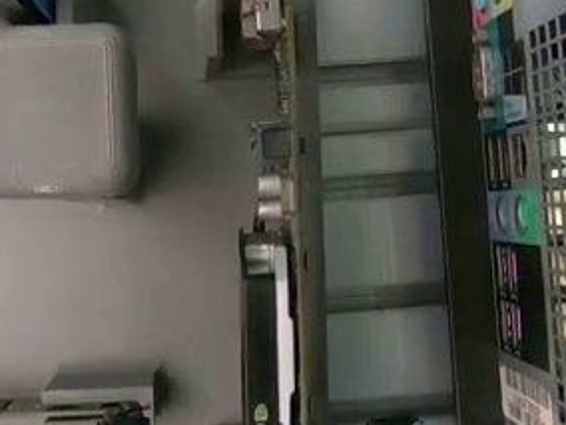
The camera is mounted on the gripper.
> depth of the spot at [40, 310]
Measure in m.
0.265 metres
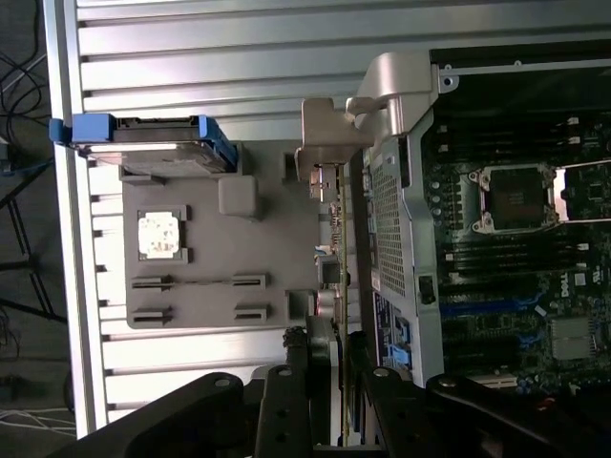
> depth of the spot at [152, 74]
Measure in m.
0.428 metres
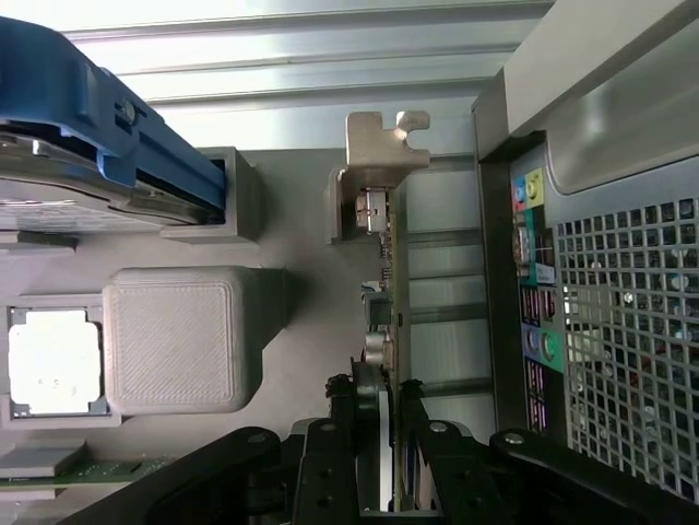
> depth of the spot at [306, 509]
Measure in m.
0.072 metres
